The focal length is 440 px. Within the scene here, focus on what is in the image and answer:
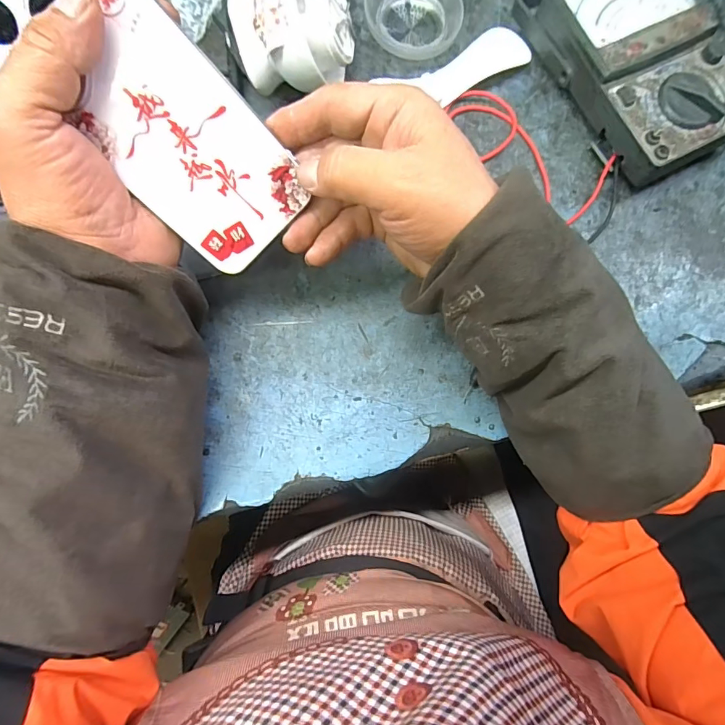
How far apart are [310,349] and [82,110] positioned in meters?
0.182

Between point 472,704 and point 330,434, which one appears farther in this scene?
point 330,434

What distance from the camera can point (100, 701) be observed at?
234 millimetres

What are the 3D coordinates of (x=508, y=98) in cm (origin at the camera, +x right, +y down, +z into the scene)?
(12.5, -22.1, 38.8)

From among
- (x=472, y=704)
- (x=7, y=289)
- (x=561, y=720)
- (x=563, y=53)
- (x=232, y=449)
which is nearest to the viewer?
(x=472, y=704)

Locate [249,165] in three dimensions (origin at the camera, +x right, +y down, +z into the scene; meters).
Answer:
(-0.060, -0.106, 0.259)

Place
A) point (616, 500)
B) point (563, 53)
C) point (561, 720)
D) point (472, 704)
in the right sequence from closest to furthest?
point (472, 704)
point (561, 720)
point (616, 500)
point (563, 53)

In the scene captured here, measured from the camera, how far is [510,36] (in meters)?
0.384

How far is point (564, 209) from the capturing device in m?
0.370

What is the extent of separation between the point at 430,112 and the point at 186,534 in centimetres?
28.9

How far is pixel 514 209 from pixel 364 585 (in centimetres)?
29.6

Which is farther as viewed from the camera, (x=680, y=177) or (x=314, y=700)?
(x=680, y=177)

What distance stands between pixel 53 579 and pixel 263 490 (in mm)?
127

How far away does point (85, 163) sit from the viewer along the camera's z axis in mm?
230

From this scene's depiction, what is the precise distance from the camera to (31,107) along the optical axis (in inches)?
8.39

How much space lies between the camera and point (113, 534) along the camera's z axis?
0.250 meters

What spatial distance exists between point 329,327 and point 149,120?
0.163 meters

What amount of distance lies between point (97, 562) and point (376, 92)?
0.950 ft

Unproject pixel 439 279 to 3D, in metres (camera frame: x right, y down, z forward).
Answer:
(0.044, -0.045, 0.250)

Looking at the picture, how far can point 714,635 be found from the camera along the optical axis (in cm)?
21.1

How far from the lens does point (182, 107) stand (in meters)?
0.247

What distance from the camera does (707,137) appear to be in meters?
0.340

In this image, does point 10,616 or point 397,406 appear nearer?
point 10,616
